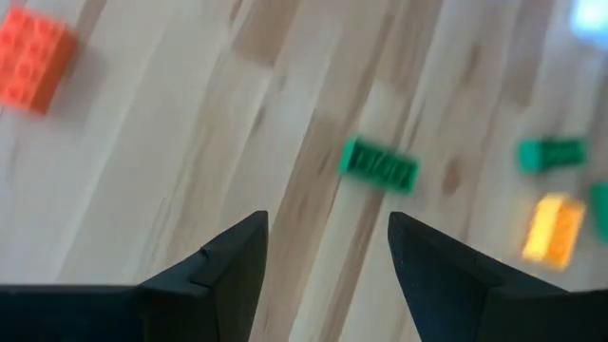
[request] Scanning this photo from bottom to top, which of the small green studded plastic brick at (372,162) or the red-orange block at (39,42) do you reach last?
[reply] The red-orange block.
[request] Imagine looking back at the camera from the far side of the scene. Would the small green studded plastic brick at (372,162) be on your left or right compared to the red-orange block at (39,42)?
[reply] Left.
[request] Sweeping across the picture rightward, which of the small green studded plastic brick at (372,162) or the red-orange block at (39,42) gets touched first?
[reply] The red-orange block.
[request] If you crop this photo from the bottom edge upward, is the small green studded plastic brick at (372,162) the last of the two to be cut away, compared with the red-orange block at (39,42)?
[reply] No.
